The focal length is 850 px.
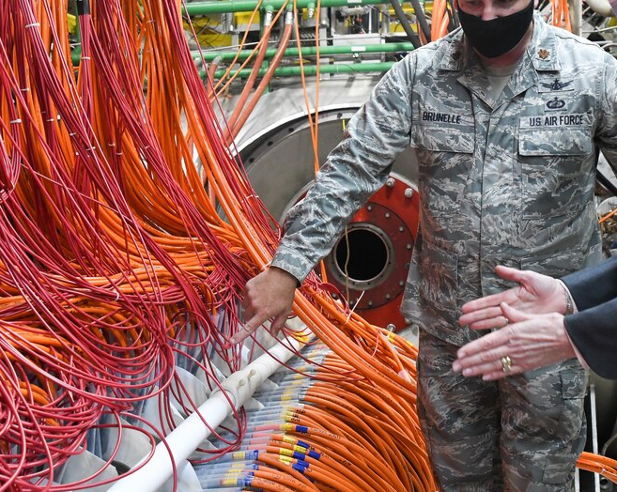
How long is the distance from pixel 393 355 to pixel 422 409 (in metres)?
0.77

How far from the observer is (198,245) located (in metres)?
2.39

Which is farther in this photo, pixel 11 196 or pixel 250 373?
pixel 250 373

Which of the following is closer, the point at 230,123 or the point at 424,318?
the point at 424,318

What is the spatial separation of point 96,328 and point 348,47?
7.83 feet

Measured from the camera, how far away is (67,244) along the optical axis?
2056 mm

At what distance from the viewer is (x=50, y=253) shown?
1907 millimetres

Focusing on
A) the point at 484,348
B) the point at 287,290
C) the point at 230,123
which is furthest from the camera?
the point at 230,123

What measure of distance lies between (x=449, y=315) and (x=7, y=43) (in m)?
1.18

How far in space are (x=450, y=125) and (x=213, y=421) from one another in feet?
2.89

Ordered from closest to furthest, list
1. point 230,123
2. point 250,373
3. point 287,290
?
point 287,290 < point 250,373 < point 230,123

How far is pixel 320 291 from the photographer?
2.74 meters

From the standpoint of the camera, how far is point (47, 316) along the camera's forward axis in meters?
1.66

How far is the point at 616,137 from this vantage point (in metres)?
1.83

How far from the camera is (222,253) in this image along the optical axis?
2270 millimetres

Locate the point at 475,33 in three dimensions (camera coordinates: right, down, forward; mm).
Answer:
(352, -448, 1782)

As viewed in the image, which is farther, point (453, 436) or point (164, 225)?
point (164, 225)

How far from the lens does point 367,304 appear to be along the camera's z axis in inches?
140

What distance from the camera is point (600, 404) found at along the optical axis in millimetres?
3366

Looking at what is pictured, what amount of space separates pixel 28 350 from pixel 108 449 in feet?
1.36

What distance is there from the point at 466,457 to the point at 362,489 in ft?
1.13

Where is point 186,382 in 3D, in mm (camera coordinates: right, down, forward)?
(-298, 334, 2095)

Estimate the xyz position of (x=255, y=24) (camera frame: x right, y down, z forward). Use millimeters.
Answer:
(-256, -1080, 4177)
